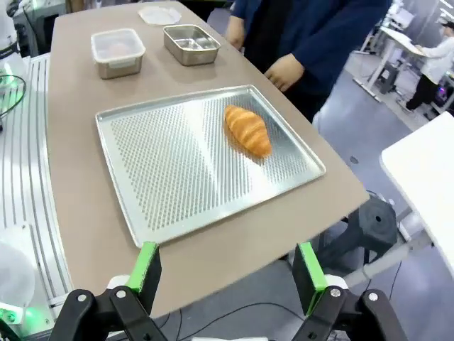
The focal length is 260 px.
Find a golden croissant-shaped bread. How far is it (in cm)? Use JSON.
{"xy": [246, 126], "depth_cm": 50.0}
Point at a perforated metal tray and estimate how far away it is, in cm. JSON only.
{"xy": [183, 175], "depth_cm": 45.0}
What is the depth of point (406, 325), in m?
1.20
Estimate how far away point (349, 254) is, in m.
1.39
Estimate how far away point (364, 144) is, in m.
2.17
